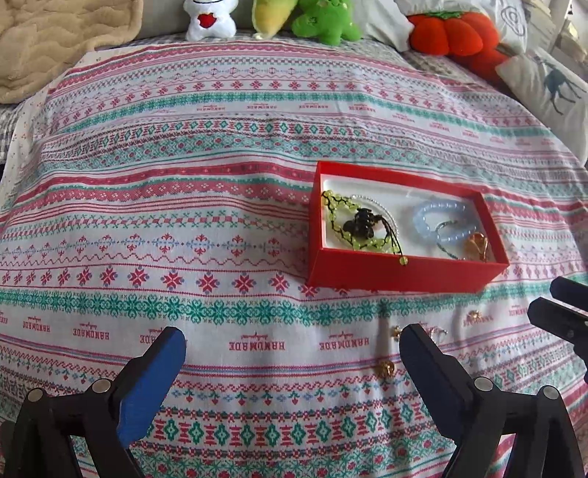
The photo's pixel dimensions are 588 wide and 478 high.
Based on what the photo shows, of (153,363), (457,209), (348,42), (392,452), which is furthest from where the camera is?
(348,42)

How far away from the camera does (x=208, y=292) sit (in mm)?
205

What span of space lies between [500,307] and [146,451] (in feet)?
1.176

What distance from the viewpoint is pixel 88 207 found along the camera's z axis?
0.222m

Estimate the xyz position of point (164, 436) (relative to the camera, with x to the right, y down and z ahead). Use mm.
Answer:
(-96, 139, 146)

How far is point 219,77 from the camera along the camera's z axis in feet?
1.153

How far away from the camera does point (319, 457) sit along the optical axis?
0.148m

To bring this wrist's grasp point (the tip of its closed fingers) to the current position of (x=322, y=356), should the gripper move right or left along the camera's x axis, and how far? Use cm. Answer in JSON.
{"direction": "right", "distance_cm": 2.2}

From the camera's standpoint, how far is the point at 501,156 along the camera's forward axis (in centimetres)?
37.1

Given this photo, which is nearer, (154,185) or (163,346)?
(163,346)

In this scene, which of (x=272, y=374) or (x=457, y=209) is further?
(x=457, y=209)

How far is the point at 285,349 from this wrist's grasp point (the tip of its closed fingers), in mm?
74

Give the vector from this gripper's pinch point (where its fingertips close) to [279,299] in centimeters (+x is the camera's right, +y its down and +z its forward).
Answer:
(-1.1, 0.6, 7.6)

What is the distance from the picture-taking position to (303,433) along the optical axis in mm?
159

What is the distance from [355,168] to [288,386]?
0.193 meters

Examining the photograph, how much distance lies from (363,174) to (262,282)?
0.441 ft

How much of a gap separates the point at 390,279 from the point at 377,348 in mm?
58

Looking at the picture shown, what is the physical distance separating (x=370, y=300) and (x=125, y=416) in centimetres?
20.3

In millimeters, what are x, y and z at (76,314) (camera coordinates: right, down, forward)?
(-192, 59, 175)

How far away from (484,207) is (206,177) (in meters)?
0.295

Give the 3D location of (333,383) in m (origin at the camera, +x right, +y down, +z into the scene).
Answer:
(0.030, 0.103, 0.185)

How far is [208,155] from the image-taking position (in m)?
0.276

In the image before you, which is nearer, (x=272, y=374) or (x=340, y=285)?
(x=272, y=374)

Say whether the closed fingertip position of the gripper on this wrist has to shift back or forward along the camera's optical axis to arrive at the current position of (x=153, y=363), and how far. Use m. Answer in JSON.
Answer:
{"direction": "back", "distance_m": 0.050}

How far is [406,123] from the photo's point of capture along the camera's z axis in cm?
36.4

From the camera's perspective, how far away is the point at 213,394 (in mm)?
169

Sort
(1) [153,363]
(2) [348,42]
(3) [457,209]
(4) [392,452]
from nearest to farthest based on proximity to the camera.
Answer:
(1) [153,363]
(4) [392,452]
(3) [457,209]
(2) [348,42]
